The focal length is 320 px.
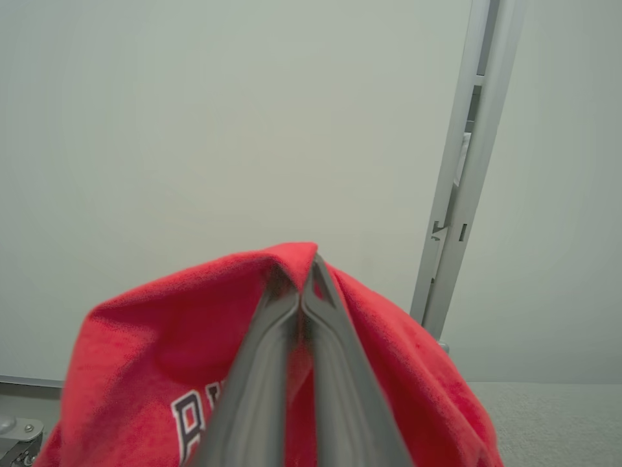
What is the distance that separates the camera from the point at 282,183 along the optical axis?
0.566m

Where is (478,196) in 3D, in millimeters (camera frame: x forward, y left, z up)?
(593, -303, 67)

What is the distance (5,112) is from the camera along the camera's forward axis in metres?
0.485

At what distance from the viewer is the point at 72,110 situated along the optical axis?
49.4 cm

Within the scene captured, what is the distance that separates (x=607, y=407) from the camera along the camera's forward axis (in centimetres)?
37.9

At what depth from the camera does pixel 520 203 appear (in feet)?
1.970

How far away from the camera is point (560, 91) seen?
1.760 ft

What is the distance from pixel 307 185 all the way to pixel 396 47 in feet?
0.852

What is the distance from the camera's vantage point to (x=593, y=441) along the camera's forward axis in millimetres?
328

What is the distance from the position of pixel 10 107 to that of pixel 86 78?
148 mm

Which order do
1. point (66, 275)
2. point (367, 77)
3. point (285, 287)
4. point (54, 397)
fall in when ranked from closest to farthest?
point (285, 287) < point (367, 77) < point (66, 275) < point (54, 397)

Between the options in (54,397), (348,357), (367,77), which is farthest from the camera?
(54,397)

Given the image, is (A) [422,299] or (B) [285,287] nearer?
(B) [285,287]

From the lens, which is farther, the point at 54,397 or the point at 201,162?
the point at 54,397

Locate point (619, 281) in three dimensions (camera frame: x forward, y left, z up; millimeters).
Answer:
(661, -624, -98)

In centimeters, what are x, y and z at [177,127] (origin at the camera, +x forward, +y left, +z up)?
(51.9, 22.5, 17.8)

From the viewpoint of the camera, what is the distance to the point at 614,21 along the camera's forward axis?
504mm

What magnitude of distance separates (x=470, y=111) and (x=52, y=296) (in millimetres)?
861

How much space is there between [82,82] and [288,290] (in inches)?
23.44

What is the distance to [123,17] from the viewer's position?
1.499ft

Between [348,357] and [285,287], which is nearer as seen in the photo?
[348,357]

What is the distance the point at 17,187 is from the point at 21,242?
4.23 inches

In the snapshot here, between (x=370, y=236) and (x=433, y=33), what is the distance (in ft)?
1.137
